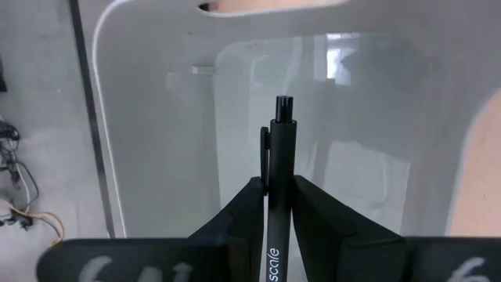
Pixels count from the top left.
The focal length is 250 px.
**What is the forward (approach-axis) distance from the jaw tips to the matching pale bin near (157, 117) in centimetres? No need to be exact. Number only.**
4

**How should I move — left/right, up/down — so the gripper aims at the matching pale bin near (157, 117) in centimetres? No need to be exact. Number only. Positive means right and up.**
-6, 2

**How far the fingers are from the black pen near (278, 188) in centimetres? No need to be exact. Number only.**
1

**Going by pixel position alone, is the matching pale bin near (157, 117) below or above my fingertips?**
above

